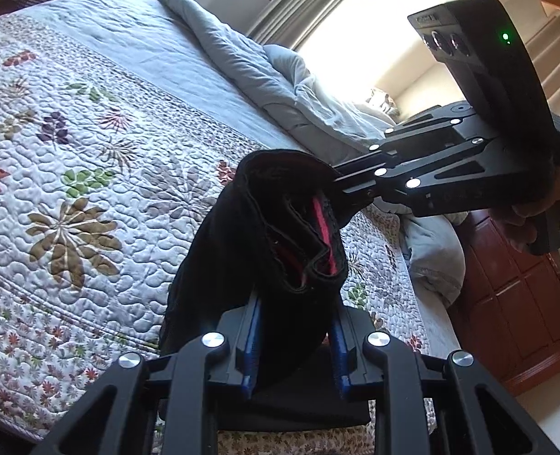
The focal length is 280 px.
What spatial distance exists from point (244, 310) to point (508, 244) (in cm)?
131.3

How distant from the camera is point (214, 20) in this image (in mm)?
1018

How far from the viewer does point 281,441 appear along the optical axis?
0.31m

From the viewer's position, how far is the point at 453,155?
0.419 ft

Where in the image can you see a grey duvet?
[250, 54]

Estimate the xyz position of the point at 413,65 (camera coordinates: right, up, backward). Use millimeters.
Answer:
(1109, 1349, -1865)

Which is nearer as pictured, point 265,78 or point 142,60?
point 142,60

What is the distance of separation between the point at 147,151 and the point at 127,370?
0.50 m

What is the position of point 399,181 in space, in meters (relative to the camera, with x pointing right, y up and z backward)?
(0.065, 0.025, -0.142)

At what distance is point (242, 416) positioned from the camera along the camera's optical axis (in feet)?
0.97

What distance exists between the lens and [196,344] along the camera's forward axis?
7.8 centimetres

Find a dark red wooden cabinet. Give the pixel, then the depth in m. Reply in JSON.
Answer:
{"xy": [519, 296], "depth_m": 0.801}

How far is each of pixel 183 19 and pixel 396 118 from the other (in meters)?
1.59

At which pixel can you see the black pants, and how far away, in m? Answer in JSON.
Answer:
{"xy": [259, 232], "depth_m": 0.112}

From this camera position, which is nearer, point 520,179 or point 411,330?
point 520,179

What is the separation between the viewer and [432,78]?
1.80 m

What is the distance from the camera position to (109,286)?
300mm

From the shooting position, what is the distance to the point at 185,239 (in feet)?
1.40

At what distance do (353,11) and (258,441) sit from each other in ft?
7.38
